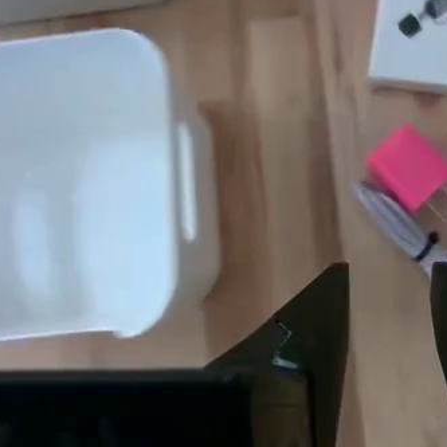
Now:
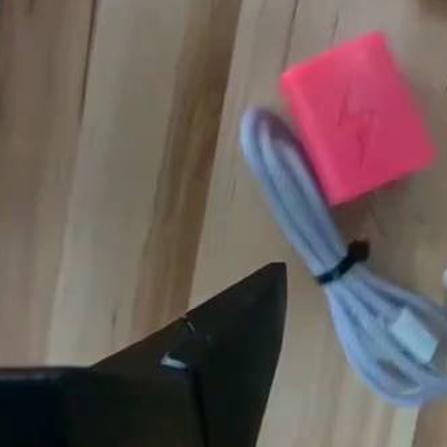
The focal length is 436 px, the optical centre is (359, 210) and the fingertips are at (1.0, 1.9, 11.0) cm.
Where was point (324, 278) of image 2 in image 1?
[419, 257]
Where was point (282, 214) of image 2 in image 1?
[388, 225]
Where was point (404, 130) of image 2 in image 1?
[435, 163]
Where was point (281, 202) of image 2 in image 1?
[388, 222]
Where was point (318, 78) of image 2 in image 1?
[386, 155]
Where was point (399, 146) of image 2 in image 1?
[436, 171]
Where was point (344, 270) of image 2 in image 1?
[429, 249]
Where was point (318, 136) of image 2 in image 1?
[396, 179]
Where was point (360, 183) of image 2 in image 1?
[422, 196]
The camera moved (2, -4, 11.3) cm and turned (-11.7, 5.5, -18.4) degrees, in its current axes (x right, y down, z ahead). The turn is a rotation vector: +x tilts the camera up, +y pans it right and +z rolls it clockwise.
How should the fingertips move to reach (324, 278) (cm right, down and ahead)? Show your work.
Same point in image 1: (419, 257)
Lens distortion: small
Corrected for the turn = (419, 257) rotated by (11.7, -5.5, 18.4) degrees = (374, 179)
Shift in y = 179 − 278 = -99 px
Pixels from centre = 179 − 210 = -31 px
Depth = (focal length × move down − pixels from centre × move ahead) / shift = (436 × (-4) − (-31) × 11.3) / (-99) = (-1744 − (-350.3)) / (-99) = -1393.7 / (-99) = 14.1 cm
Right of the camera = (x − centre x) × depth / focal length = (324 − 359) × 14.1 / 436 = -1.1 cm
Down from the camera = (y − centre y) × depth / focal length = (278 − 210) × 14.1 / 436 = 2.2 cm
Offset = (right, down, depth) − fingertips = (-1.1, 2.2, 14.1) − (1.0, 1.9, 11.0) = (-2.1, 0.3, 3.1) cm
Between the fingers? no
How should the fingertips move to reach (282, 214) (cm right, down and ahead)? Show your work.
Same point in image 1: (388, 225)
Lens distortion: small
Corrected for the turn = (388, 225) rotated by (11.7, -5.5, 18.4) degrees = (355, 139)
Shift in y = 139 − 214 = -75 px
Pixels from centre = 139 − 210 = -71 px
Depth = (focal length × move down − pixels from centre × move ahead) / shift = (436 × (-4) − (-71) × 11.3) / (-75) = (-1744 − (-802.3)) / (-75) = -941.7 / (-75) = 12.6 cm
Right of the camera = (x − centre x) × depth / focal length = (282 − 359) × 12.6 / 436 = -2.2 cm
Down from the camera = (y − centre y) × depth / focal length = (214 − 210) × 12.6 / 436 = 0.1 cm
Offset = (right, down, depth) − fingertips = (-2.2, 0.1, 12.6) − (1.0, 1.9, 11.0) = (-3.2, -1.8, 1.6) cm
Between the fingers? no
